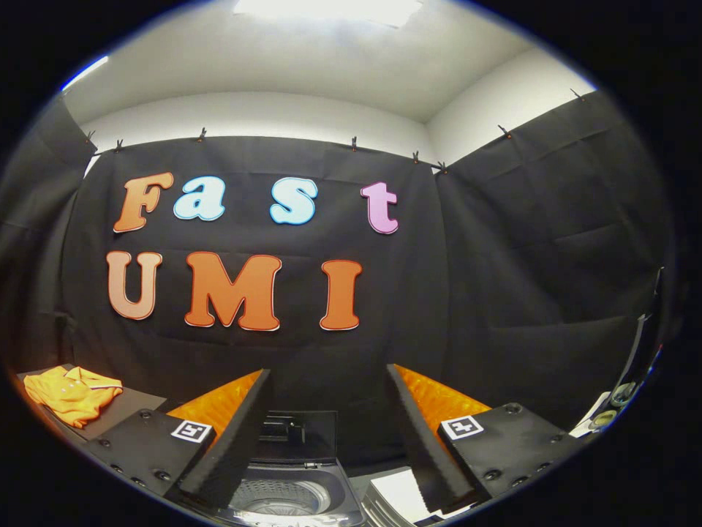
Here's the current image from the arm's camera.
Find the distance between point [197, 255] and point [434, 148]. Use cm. My estimate is 257.0 cm.
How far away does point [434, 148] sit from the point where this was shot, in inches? Looks like 87.5 in.
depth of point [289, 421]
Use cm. Depth: 43.5 cm.
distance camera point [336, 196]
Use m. The depth is 1.077 m.
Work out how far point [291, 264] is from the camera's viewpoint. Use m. Somewhere near 0.918 m.
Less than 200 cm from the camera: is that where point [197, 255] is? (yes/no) Yes
